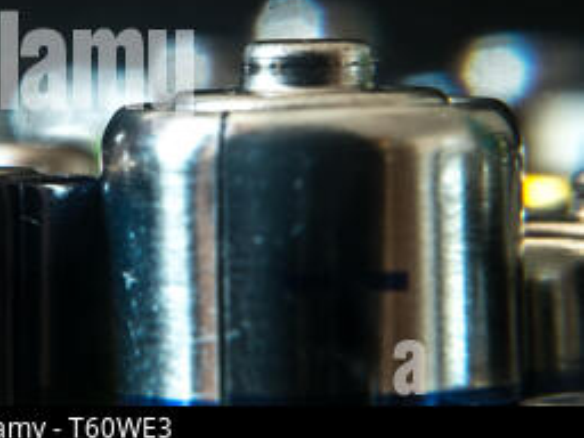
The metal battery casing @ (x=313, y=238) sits 7 centimetres from the camera.
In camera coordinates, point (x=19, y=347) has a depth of 7 centimetres.
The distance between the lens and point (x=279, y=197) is 7 centimetres.
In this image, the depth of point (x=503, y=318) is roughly 7 centimetres.
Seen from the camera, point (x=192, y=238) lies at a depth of 7 centimetres.
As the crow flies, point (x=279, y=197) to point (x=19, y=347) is 1 centimetre.
